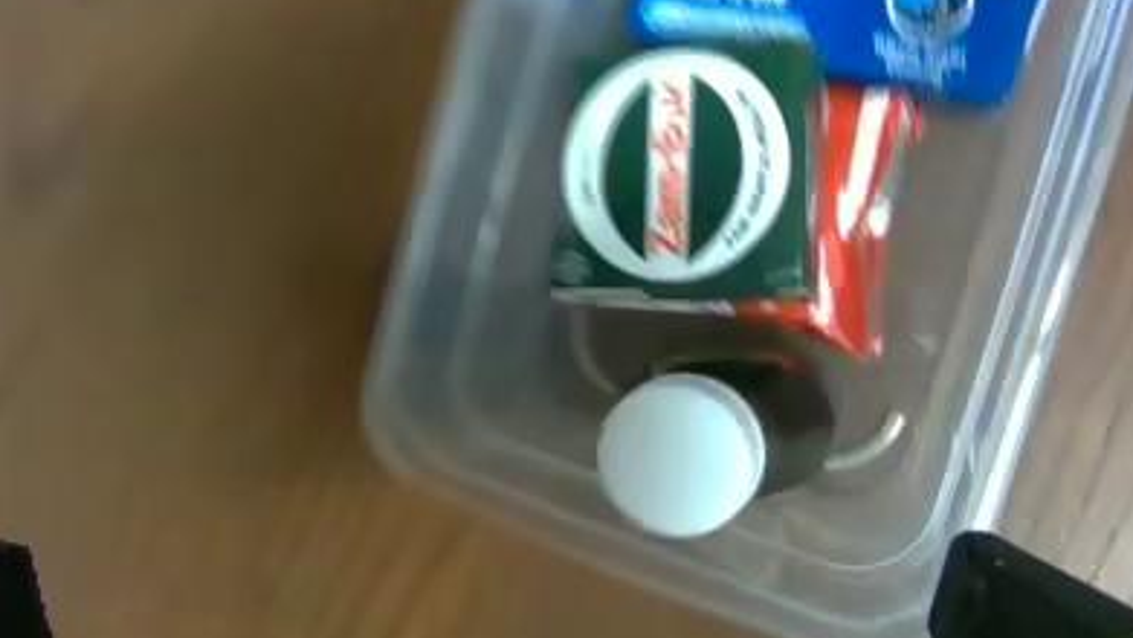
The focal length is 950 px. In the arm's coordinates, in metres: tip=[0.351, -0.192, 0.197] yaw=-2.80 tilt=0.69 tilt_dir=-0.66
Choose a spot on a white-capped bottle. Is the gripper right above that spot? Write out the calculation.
White-capped bottle: at (682, 453)
Spot straight below the gripper: (659, 480)
Offset right in the picture ≈ 0.005 m
Offset up in the picture ≈ 0.006 m
Picture right, in the arm's axes = (cos(yaw), sin(yaw)) = (cos(-2.80), sin(-2.80)) = (-0.942, -0.335)
Picture up, in the arm's axes = (-sin(yaw), cos(yaw)) = (0.335, -0.942)
Move = offset right × picture right + offset up × picture up = 0.005 × (-0.942, -0.335) + 0.006 × (0.335, -0.942) = (-0.003, -0.007) m
Target = tip + move = (0.351, -0.192) + (-0.003, -0.007) = (0.348, -0.199) m
Length of the move = √((-0.003)² + (-0.007)²) = 0.008 m
Lined up (within 0.02 m)? 0.008 < 0.02, so yes
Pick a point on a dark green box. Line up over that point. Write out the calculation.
Dark green box: at (693, 166)
Spot straight below the gripper: (659, 480)
Offset right in the picture ≈ 0.000 m
Offset up in the picture ≈ 0.069 m
Picture right, in the arm's axes = (cos(yaw), sin(yaw)) = (cos(-2.80), sin(-2.80)) = (-0.942, -0.335)
Picture up, in the arm's axes = (-sin(yaw), cos(yaw)) = (0.335, -0.942)
Move = offset right × picture right + offset up × picture up = 0.000 × (-0.942, -0.335) + 0.069 × (0.335, -0.942) = (0.023, -0.065) m
Target = tip + move = (0.351, -0.192) + (0.023, -0.065) = (0.374, -0.257) m
Length of the move = √(0.023² + (-0.065)²) = 0.069 m
Lined up before the move (within 0.02 m)? 0.069 ≥ 0.02, so no
